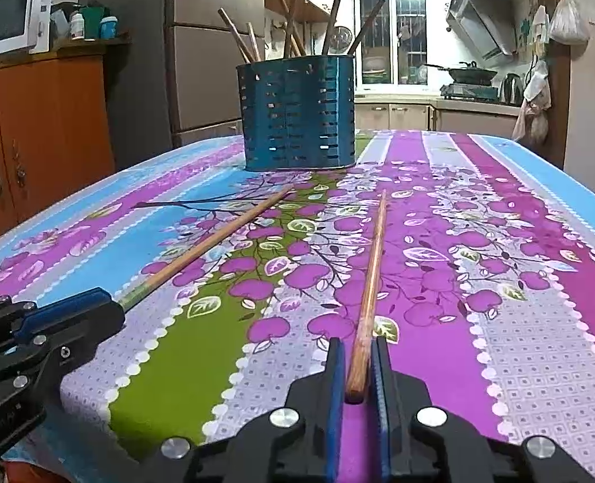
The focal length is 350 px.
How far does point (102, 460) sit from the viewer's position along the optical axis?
0.317ft

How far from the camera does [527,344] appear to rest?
4.69 inches

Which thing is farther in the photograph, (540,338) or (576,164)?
(576,164)

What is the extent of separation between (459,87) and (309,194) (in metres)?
2.114

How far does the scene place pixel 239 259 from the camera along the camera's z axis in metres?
0.220

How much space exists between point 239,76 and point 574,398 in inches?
17.97

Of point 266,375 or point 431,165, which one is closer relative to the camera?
point 266,375

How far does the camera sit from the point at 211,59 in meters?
1.065

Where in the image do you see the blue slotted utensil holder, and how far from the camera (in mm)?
(297,117), 401 mm

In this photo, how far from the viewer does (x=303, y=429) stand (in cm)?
7.5

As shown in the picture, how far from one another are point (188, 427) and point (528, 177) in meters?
0.428

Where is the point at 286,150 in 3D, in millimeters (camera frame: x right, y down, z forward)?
(-15, -111, 422)

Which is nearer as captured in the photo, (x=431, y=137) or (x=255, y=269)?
(x=255, y=269)

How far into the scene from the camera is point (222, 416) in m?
0.109

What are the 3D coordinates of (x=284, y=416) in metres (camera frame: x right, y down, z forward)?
(-0.004, 0.041, 0.077)

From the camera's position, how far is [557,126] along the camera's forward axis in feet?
3.805

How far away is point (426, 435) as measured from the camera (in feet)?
0.217

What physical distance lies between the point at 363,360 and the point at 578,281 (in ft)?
0.459
